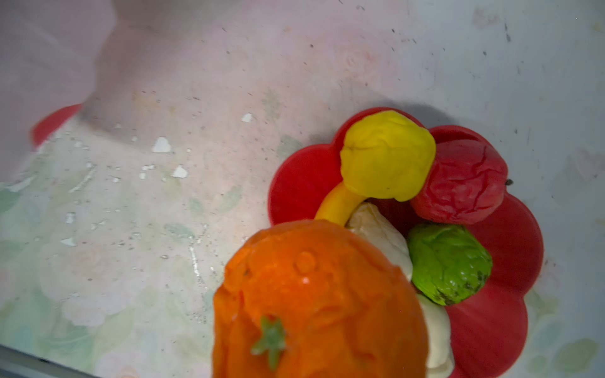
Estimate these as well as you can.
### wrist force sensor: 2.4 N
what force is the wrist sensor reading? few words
2.4 N

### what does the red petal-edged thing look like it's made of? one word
plastic

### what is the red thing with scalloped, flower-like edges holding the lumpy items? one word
plate

### Of the lemon at (386,157) and the red plate at (301,183), which one is farther from the camera? Answer in a sentence.
Of the red plate at (301,183) and the lemon at (386,157), the one sitting further away is the red plate.

### Tell me how far into the scene pixel (135,79) sits, measured from the camera. Answer in a sentence.
By my estimate, pixel (135,79) is 243mm from the camera.

### What's the distance to pixel (146,167) from the camera position? Answer in a sentence.
Pixel (146,167) is at a depth of 240mm.

### Pixel (290,200) is how far from the camera? Answer in a sentence.
From the viewpoint of this photo, pixel (290,200) is 204mm away.

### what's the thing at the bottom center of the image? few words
orange toy fruit

